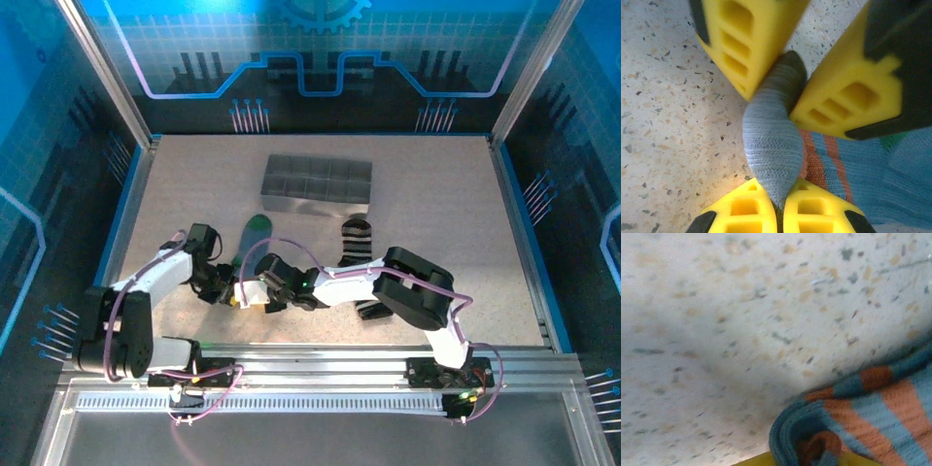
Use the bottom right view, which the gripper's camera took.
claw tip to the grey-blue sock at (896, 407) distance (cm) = 4.0
